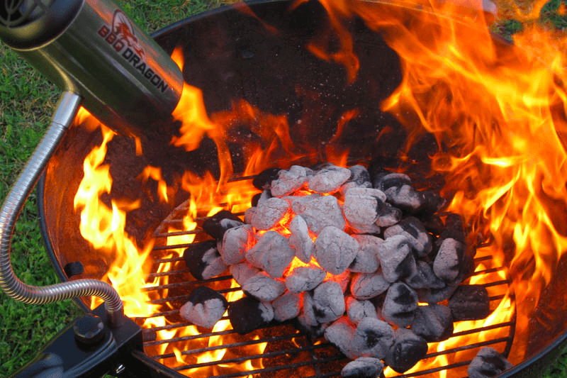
Looking at the point at (142, 208) and the point at (107, 19), the one further back is the point at (142, 208).
The point at (562, 223) has a depth from the camera of 78.4 centimeters.
The z-distance from the camera to the charcoal briquette at (396, 258) is 80.0 centimeters.
